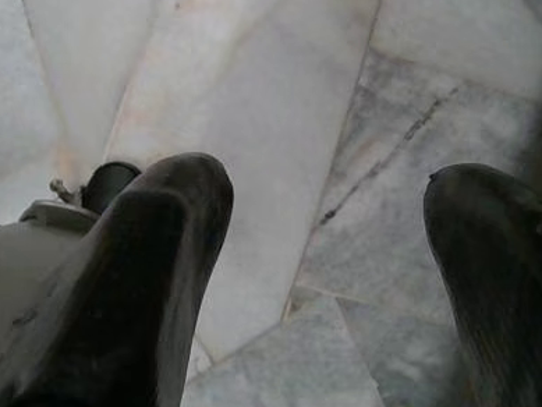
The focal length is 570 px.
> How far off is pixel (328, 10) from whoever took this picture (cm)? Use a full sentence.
The depth of pixel (328, 10) is 62.2 cm.
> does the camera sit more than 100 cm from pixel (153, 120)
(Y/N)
N
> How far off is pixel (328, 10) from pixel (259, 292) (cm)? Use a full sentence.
distance from pixel (259, 292) to pixel (328, 10) is roughly 34.0 cm
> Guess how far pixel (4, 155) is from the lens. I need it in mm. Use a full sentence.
The camera is separated from pixel (4, 155) by 620 mm.
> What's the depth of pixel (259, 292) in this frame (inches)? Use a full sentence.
The camera sees pixel (259, 292) at a depth of 26.6 in.
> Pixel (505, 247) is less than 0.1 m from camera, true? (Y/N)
Y
